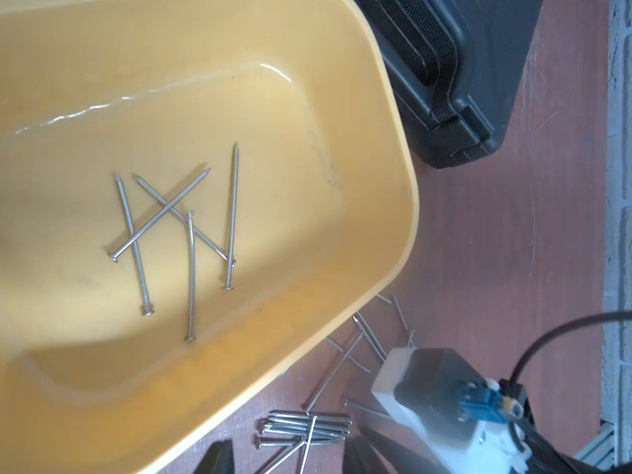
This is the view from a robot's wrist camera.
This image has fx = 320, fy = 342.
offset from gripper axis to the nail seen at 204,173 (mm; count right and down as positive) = [-53, -47]
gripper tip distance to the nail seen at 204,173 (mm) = 156
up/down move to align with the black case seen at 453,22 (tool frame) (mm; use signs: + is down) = -129
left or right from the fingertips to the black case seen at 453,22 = right
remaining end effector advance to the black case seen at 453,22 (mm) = 204
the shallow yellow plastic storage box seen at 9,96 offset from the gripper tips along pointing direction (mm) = 94
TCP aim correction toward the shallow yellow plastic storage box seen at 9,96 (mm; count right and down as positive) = [-122, -87]
